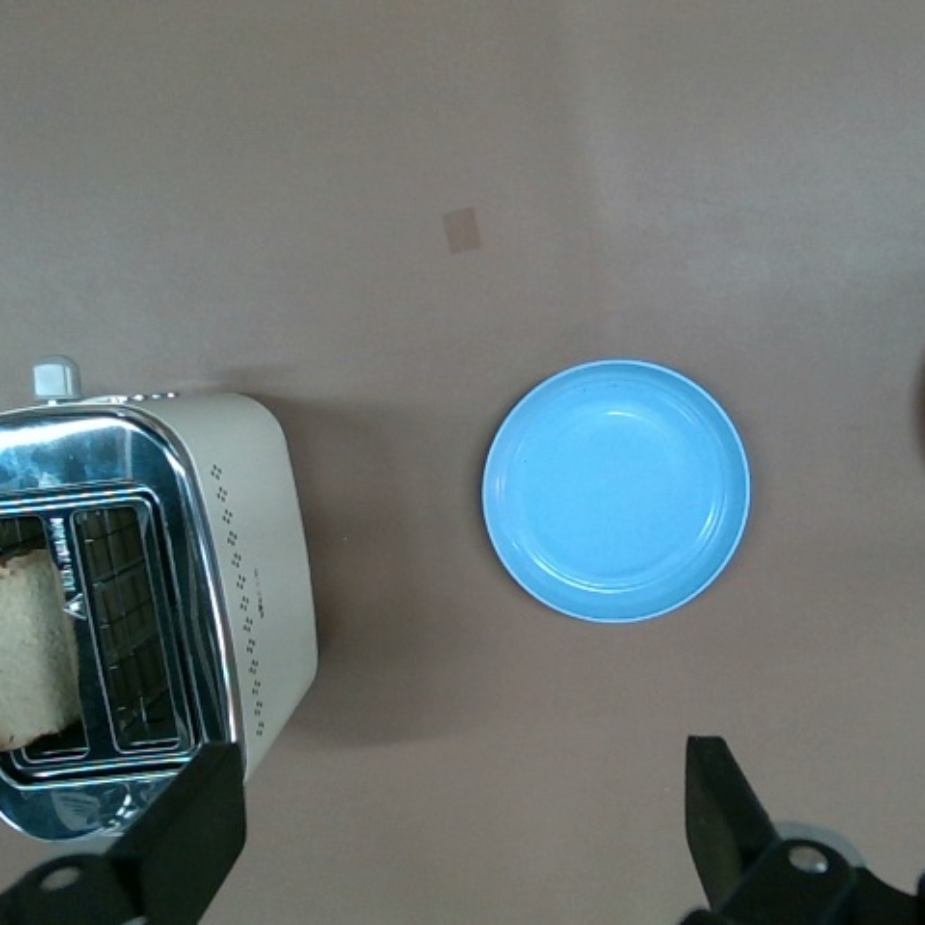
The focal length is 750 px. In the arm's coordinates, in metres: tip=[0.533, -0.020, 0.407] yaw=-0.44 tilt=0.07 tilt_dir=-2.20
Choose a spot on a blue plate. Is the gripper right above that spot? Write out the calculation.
Blue plate: pixel (615, 500)
Where the gripper would land: (510, 468)
Offset right in the image: about 0.080 m
Offset up in the image: about -0.026 m
Image right, in the arm's axes = (cos(yaw), sin(yaw)) = (cos(-0.44), sin(-0.44)) = (0.905, -0.426)
Image up, in the arm's axes = (-sin(yaw), cos(yaw)) = (0.426, 0.905)
Move = offset right * image right + offset up * image up = 0.080 * (0.905, -0.426) + (-0.026) * (0.426, 0.905) = (0.061, -0.058) m
New position = tip + move = (0.533, -0.020) + (0.061, -0.058) = (0.594, -0.078) m
Distance to move = sqrt(0.061^2 + (-0.058)^2) = 0.084 m
Lined up (within 0.02 m)? 0.084 >= 0.02, so no
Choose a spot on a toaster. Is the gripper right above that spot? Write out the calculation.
Toaster: pixel (157, 500)
Where the gripper would land: (510, 468)
Offset right in the image: about -0.185 m
Offset up in the image: about 0.012 m (as if seen from straight overhead; perspective puts the point's pixel below the landing spot)
Image right, in the arm's axes = (cos(yaw), sin(yaw)) = (cos(-0.44), sin(-0.44)) = (0.905, -0.426)
Image up, in the arm's axes = (-sin(yaw), cos(yaw)) = (0.426, 0.905)
Move = offset right * image right + offset up * image up = -0.185 * (0.905, -0.426) + 0.012 * (0.426, 0.905) = (-0.162, 0.090) m
New position = tip + move = (0.533, -0.020) + (-0.162, 0.090) = (0.371, 0.070) m
Distance to move = sqrt((-0.162)^2 + 0.090^2) = 0.185 m
Lined up (within 0.02 m)? 0.185 >= 0.02, so no
